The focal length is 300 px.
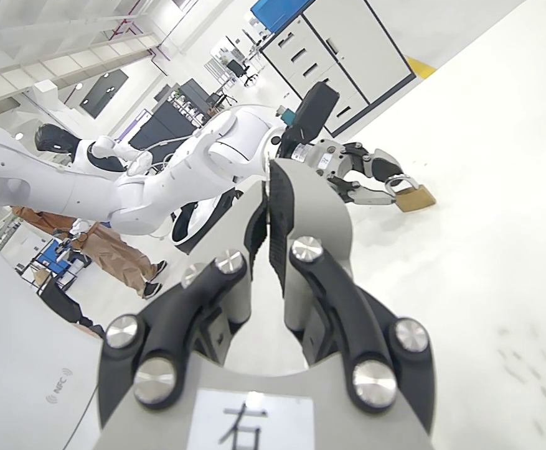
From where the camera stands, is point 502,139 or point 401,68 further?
point 401,68

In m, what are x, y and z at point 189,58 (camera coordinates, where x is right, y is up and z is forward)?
(-1.624, 3.359, 5.502)

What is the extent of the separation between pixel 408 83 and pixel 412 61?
0.253 m

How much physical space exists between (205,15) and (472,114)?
20.597ft

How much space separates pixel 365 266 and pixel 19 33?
552.9 cm

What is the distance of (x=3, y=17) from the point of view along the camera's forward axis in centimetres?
309.8

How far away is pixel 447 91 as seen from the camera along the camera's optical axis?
488mm

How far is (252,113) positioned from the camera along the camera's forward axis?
450 millimetres

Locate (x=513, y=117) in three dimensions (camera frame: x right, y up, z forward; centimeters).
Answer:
(30.4, 13.3, 36.1)

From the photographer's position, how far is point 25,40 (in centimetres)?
367.2

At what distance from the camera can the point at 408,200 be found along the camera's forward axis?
38.7cm

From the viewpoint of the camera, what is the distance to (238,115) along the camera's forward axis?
0.451 meters

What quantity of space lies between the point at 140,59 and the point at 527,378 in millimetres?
6562

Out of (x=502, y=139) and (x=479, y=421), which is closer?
(x=479, y=421)

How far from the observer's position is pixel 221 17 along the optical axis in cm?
512.6

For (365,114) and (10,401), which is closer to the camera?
(10,401)

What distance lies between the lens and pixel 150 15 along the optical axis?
517.8cm

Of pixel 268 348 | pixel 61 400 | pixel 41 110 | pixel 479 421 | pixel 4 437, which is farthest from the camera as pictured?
pixel 41 110

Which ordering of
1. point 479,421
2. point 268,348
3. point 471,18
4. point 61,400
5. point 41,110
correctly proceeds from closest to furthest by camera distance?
point 479,421 < point 61,400 < point 268,348 < point 471,18 < point 41,110

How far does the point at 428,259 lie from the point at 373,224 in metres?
0.104

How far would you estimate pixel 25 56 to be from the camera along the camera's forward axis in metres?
3.898

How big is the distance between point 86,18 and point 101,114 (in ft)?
5.481

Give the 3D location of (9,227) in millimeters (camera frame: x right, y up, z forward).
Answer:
(-3937, -71, 4193)
